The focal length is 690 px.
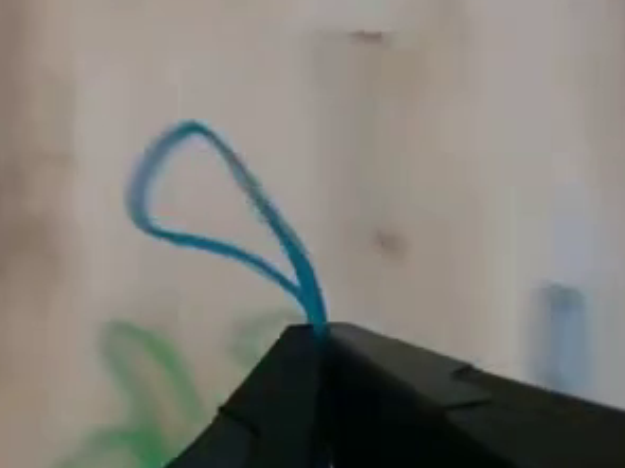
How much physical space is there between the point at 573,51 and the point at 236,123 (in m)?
0.16

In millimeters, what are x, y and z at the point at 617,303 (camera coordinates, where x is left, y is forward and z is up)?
(-132, 313, -31)

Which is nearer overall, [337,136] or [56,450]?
[56,450]

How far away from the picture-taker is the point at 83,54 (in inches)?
11.23

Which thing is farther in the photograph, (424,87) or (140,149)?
(424,87)

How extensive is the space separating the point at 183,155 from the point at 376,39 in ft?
0.34

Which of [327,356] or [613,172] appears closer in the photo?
[327,356]

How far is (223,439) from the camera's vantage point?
0.222 feet

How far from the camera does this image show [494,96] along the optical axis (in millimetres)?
320

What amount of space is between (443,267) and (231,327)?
0.09 meters

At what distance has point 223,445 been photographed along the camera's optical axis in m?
0.07

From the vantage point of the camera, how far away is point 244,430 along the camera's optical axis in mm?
70

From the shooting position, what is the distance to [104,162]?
0.914ft

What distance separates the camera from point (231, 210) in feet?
0.94

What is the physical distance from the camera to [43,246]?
26.7 cm

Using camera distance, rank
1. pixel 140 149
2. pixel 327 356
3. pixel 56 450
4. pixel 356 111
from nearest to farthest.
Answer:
pixel 327 356, pixel 56 450, pixel 140 149, pixel 356 111

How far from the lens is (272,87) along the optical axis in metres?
0.30

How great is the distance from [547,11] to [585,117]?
5.4 cm

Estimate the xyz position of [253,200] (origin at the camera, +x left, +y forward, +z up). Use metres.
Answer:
(0.026, 0.288, 0.014)

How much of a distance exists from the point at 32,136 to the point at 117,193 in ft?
0.14

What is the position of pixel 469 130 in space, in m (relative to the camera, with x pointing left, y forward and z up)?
(-0.069, 0.314, 0.046)

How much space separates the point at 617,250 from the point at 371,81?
0.13 meters

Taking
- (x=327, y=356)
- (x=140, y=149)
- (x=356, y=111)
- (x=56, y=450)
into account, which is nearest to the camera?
(x=327, y=356)
